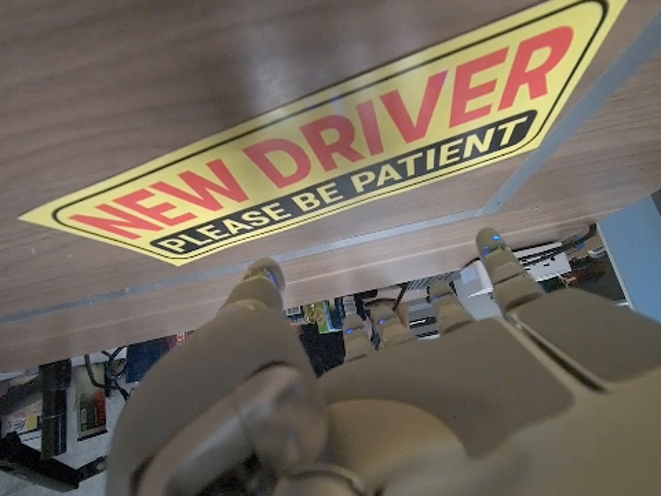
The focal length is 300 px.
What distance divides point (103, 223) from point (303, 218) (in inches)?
4.45

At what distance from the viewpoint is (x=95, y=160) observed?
129 mm

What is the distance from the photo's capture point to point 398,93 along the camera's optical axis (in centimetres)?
12.5

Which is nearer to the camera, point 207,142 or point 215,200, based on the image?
point 207,142

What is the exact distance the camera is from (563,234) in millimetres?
434

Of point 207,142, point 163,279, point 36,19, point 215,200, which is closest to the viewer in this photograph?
point 36,19

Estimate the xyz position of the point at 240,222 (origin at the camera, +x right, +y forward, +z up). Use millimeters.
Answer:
(-58, 202, 15)

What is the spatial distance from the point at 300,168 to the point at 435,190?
0.343 ft

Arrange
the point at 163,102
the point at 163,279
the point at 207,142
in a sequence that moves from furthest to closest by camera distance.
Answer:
the point at 163,279 > the point at 207,142 > the point at 163,102

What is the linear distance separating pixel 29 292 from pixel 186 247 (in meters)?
0.132

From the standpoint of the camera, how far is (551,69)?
12.9cm

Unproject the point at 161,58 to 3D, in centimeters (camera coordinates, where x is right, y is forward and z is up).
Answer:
(-5.0, 9.6, 5.2)

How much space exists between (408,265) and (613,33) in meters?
0.320

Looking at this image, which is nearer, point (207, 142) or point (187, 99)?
point (187, 99)

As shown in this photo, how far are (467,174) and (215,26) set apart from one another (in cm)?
16.7

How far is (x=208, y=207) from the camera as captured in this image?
17.8cm

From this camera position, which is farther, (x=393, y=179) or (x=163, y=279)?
(x=163, y=279)

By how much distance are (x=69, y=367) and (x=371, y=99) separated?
2.562 ft

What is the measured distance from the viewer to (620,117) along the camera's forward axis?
175 mm

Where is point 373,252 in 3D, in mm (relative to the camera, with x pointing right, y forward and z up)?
(48, 327, -5)

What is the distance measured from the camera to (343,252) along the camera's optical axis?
305 mm

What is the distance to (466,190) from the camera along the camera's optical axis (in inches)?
8.83

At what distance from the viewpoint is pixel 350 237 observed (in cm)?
26.7
